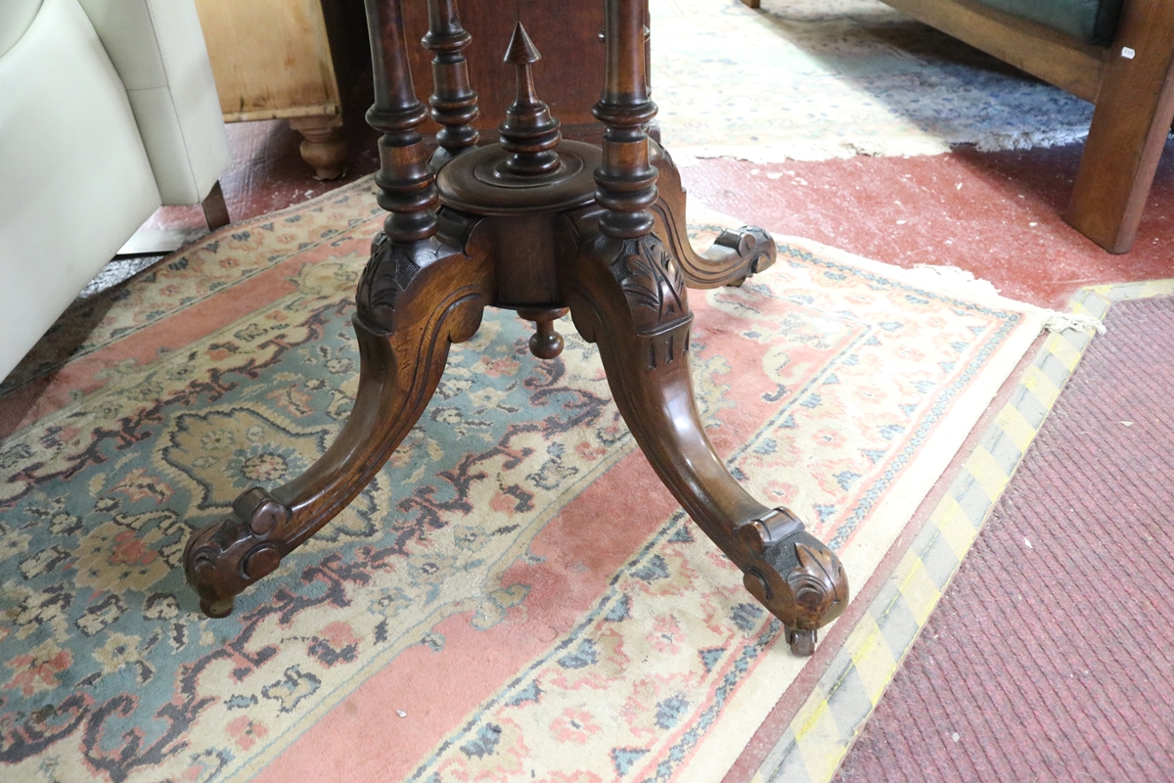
What depth does the camera see the wooden furniture leg near (724, 247) at?
165 cm
Tell which is farther away: the surface at (562, 661) or the surface at (915, 240).
the surface at (915, 240)
Give me the range from the camera to the wooden table leg foot near (675, 430).
122 cm
Tell me how far it is between the wooden table leg foot near (675, 430) and the small turned drop finial near (528, 116).
34 cm
Distance from camera to the small turned drop finial near (528, 116): does it exceed 90 cm?
yes
So how far away from us is the surface at (554, 536) in this picture?
130 cm
Taking 400 cm as the threshold, is the surface at (267, 297) beyond it from the camera?
no
What distance separates the wooden furniture leg near (724, 247) from the surface at (267, 297)?
62 cm
